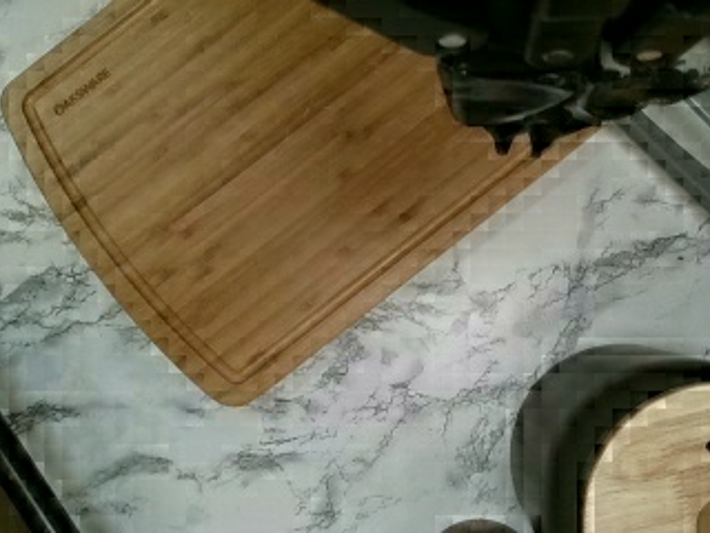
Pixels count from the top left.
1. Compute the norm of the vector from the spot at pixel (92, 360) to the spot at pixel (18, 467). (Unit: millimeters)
From the spot at pixel (92, 360) to the spot at pixel (18, 467) it is 105 mm.
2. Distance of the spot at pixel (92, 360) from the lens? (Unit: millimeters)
The distance from the camera to the spot at pixel (92, 360) is 525 mm.
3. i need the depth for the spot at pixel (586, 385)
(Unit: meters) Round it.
The distance from the camera to the spot at pixel (586, 385) is 0.40 m.
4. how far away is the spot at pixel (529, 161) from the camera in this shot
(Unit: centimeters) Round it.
In this image, the depth of the spot at pixel (529, 161) is roughly 48 cm.
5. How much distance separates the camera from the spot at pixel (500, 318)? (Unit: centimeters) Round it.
The z-distance from the camera to the spot at pixel (500, 318) is 50 cm.
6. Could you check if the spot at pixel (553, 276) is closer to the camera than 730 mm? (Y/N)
Y
